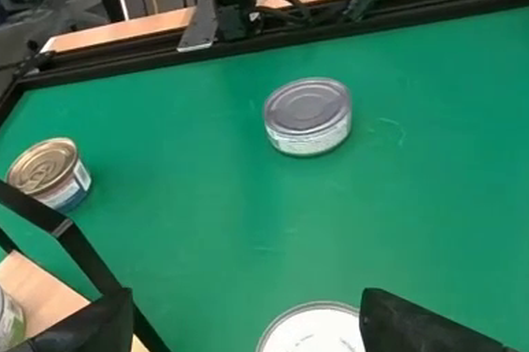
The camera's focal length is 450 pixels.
In the frame, are the gripper jaws left or right of the silver-topped tin seen at (x=306, y=111)?
left
Is the blue-and-red labelled tin seen at (x=48, y=173) located left of the jaws in this frame?
yes
Is it true that advancing the gripper 30in would make its fingertips undershoot the blue-and-red labelled tin seen at (x=48, y=173)?
no
Moving forward 5.9in, would the gripper's fingertips stop short of the silver-topped tin seen at (x=306, y=111)?
yes
